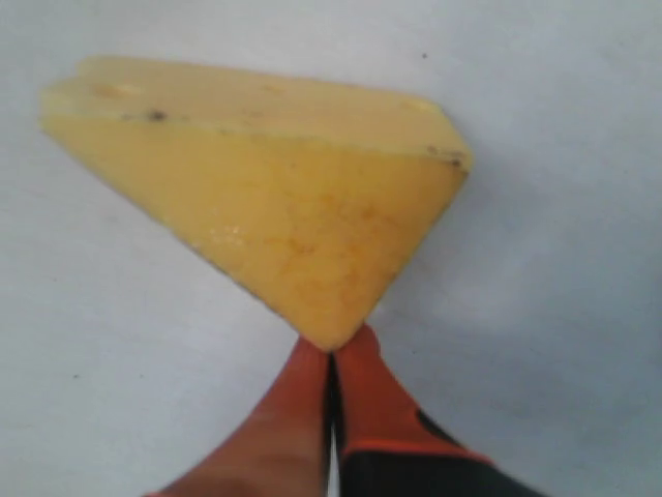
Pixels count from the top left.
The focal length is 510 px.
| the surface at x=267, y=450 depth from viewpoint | 2.8in |
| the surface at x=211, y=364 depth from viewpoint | 5.6in |
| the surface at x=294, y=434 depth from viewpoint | 2.9in |
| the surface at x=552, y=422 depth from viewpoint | 6.8in |
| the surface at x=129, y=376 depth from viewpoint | 5.5in |
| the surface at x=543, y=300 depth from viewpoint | 5.7in |
